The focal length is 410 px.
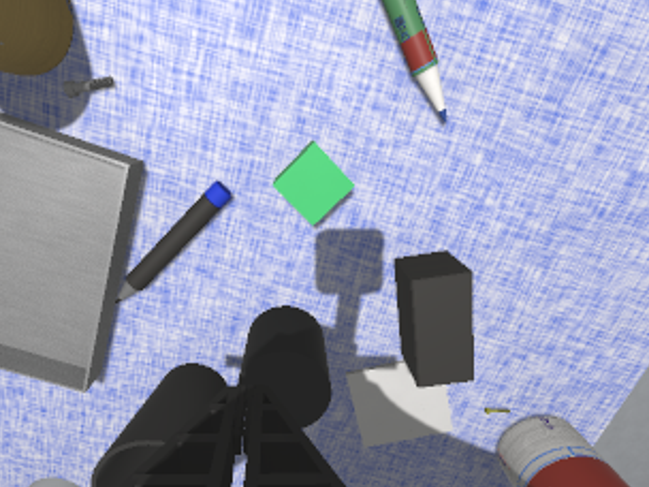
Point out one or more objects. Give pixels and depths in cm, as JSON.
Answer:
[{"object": "marker", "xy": [176, 240], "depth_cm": 26.8}, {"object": "tile", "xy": [396, 404], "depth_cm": 32.8}, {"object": "cylinder", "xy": [289, 362], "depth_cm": 24.0}, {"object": "bolt", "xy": [86, 86], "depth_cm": 24.7}, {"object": "block", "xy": [312, 182], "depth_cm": 24.7}]

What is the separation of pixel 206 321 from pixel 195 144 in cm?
12.8

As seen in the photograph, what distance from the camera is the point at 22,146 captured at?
0.255 metres

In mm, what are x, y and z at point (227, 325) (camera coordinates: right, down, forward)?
(-77, 64, 302)

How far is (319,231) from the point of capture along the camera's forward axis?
290mm

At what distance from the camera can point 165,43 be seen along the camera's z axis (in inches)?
9.93

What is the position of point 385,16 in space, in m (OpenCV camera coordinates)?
(0.031, -0.129, 0.261)

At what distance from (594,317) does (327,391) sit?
21.3cm

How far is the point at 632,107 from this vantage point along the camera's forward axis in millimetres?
288

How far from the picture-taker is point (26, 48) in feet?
0.686

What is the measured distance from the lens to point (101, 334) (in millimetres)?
277

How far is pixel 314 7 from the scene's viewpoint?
0.256 m

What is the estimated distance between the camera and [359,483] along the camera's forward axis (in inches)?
13.86
